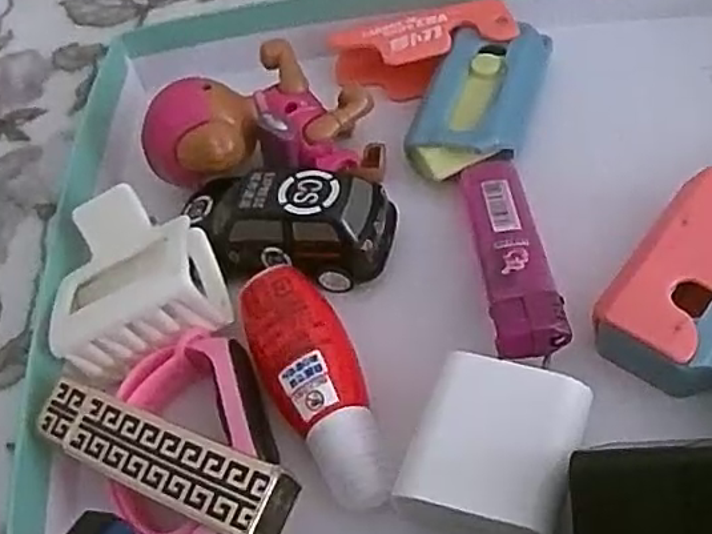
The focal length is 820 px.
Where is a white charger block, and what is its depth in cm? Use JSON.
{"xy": [490, 454], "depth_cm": 19.6}
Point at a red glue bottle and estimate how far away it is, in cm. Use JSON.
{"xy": [310, 374], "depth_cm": 21.8}
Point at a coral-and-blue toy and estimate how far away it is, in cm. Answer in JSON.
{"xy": [696, 281], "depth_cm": 22.9}
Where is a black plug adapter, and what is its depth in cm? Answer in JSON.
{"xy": [690, 508], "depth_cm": 16.4}
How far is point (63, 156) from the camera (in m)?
0.308
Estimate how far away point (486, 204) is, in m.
0.254
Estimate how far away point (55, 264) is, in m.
0.240
